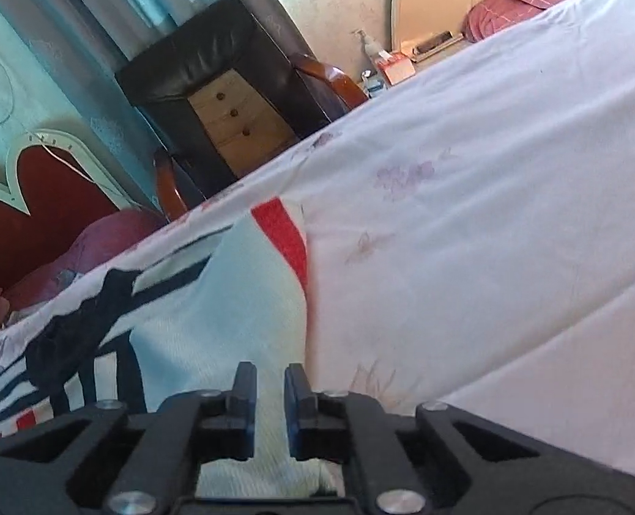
Where in the image can you see the red headboard? -> (17, 230)
How far is the spot at (129, 171) to the spot at (427, 203) in centimeters? -> 147.2 cm
Locate a floral bedsheet with one point. -> (525, 218)
